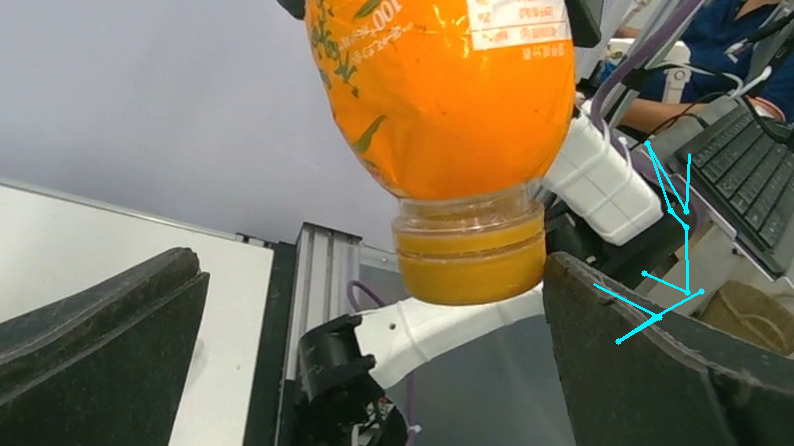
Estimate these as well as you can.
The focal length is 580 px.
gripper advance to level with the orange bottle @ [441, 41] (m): 0.019
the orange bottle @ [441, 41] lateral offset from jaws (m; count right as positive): 0.016
